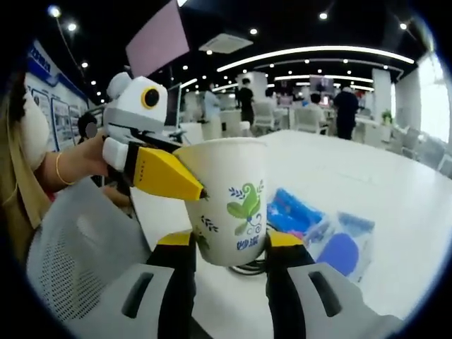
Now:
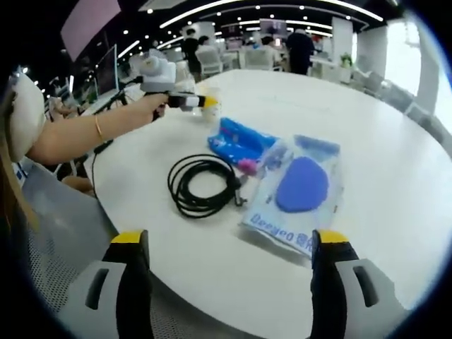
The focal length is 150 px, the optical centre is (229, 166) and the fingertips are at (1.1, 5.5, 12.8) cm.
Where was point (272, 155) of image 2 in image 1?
[317, 230]
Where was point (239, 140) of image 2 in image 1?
[290, 212]
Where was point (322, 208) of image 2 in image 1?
[349, 278]
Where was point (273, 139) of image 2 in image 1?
[320, 215]
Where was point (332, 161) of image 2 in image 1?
[365, 237]
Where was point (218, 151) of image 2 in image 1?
[271, 219]
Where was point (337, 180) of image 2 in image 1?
[367, 254]
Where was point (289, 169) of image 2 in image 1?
[328, 243]
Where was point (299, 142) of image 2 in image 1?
[341, 219]
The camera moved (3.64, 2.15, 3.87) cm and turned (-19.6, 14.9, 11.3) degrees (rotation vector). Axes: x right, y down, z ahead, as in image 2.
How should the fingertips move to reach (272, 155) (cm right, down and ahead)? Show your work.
Same point in image 1: (317, 230)
Lens distortion: too large to triangulate
Depth ≈ 24.1 cm
Right of the camera ≈ 7.1 cm
Down from the camera ≈ -1.8 cm
From the fingertips = (right, down, depth) - fingertips = (7.1, -1.8, 24.1) - (1.1, 5.5, 12.8) = (6.0, -7.3, 11.3) cm
Between the fingers? no
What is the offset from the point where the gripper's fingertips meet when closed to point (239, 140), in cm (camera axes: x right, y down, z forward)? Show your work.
Same point in image 1: (290, 212)
Lens distortion: too large to triangulate
Depth ≈ 28.5 cm
Right of the camera ≈ 1.9 cm
Down from the camera ≈ -5.1 cm
From the fingertips = (right, down, depth) - fingertips = (1.9, -5.1, 28.5) - (1.1, 5.5, 12.8) = (0.8, -10.6, 15.7) cm
Between the fingers? no
